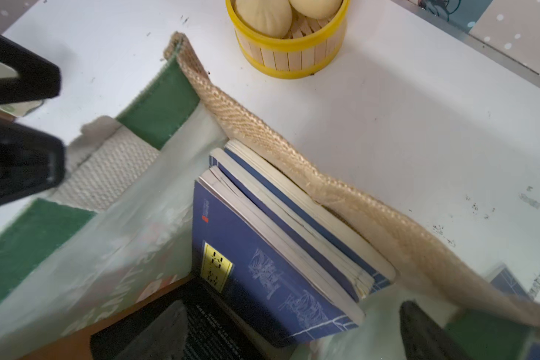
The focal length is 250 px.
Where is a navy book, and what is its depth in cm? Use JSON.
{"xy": [272, 296], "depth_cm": 20.3}
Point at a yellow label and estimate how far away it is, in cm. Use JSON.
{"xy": [215, 263], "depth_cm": 23.8}
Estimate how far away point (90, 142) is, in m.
0.10
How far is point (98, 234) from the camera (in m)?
0.14
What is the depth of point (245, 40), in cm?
32.5
